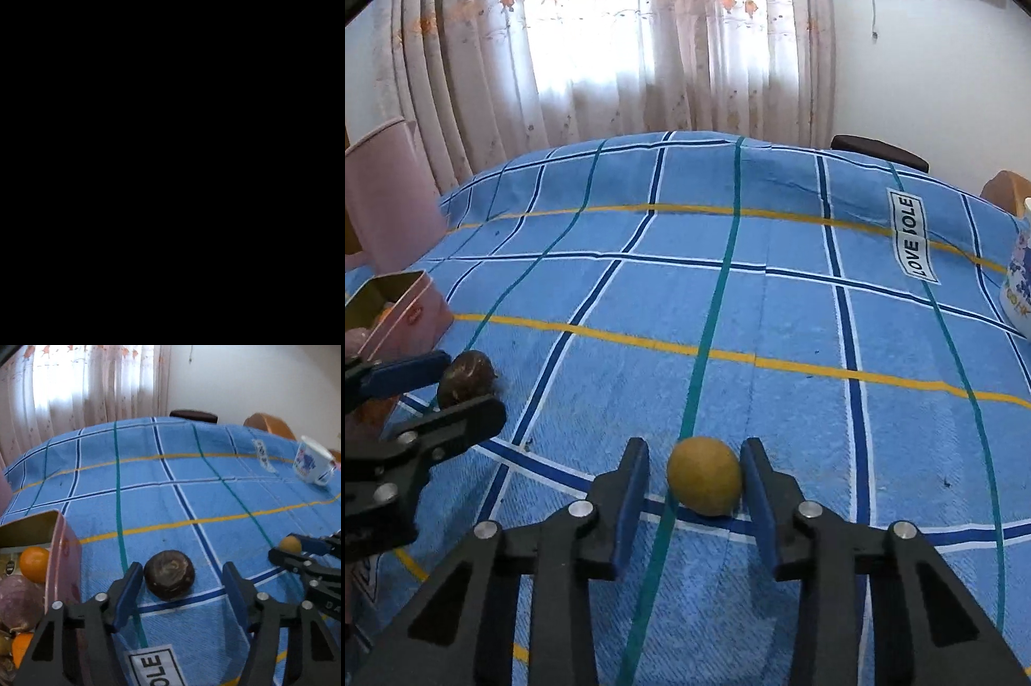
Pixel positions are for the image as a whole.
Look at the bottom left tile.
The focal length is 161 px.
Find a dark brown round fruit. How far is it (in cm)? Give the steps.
Position in the image: (169, 574)
Edges: (145, 582), (193, 566)
Size in pixels = √((193 − 145)² + (582 − 566)²) = 51 px
Real size ≈ 3.7 cm
Depth = focal length × real size / size in pixels = 161 × 3.7 / 51 = 11.7 cm
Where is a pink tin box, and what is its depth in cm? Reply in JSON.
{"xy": [61, 545], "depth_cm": 9.8}
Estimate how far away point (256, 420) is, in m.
1.197
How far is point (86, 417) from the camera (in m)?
0.845
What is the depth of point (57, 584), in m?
0.077
